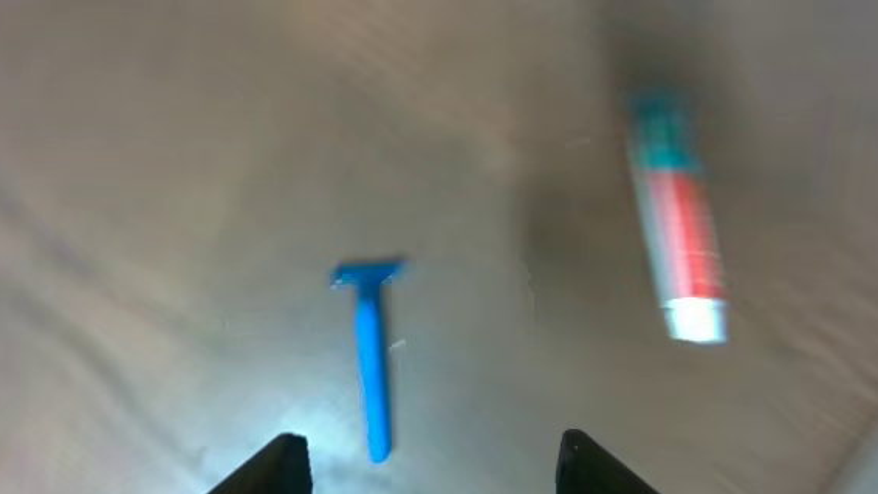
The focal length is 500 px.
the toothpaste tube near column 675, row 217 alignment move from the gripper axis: Right by 0.14 m, then down by 0.02 m.
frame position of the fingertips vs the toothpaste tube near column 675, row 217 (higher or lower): Lower.
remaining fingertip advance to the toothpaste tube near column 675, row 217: 0.20 m.
